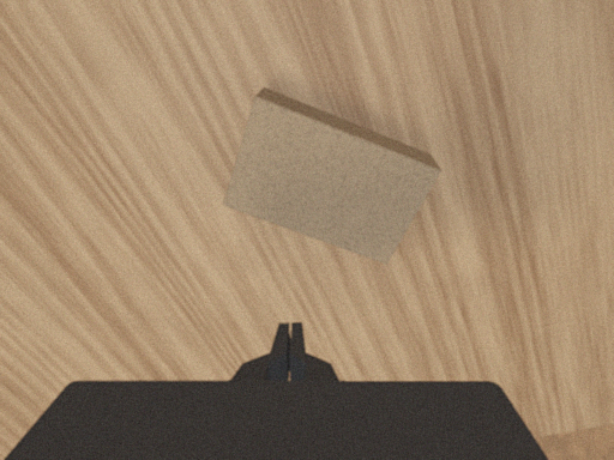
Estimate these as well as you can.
(1) Lining up with the box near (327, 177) — what's the left/right and up/down move for the gripper?
Solution: 18 millimetres to the right, then 68 millimetres up
(2) How far is pixel (142, 68) displaced sideways from the gripper fingers?
Solution: 83 millimetres to the left
(3) Please report the left/right offset of pixel (356, 70) from the gripper.
Solution: 33 millimetres to the right
(4) Which side of the fingers is pixel (371, 159) on, and how far over?
Solution: 40 millimetres to the right
(5) in gripper frame, up/down to pixel (371, 159)?
Solution: 78 millimetres up
(6) How much reach is still needed along the approach axis to get level with the box?
Solution: 47 millimetres
(7) Give the along-axis distance from the fingertip plane to pixel (371, 159).
Solution: 44 millimetres
